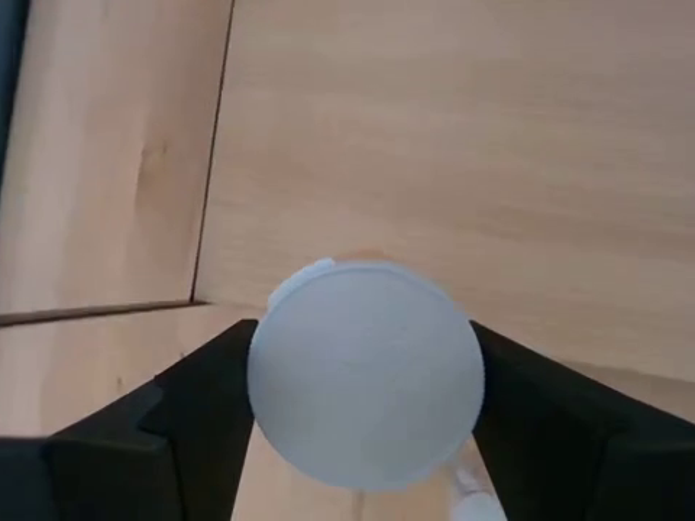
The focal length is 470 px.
[request] Which is further off, pixel (161, 358) or pixel (301, 191)?
[reply] That would be pixel (161, 358).
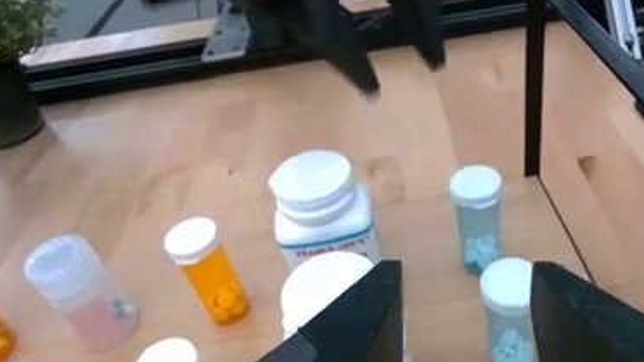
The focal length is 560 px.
[request] Which is further off, pixel (253, 264) or pixel (471, 342)?
[reply] That would be pixel (253, 264).
